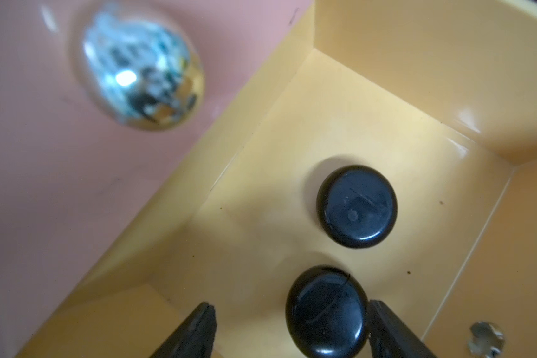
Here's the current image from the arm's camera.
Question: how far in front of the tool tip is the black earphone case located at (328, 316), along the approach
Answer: 0.014 m

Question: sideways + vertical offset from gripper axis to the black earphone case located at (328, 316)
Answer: Right: 0.021 m, down: 0.025 m

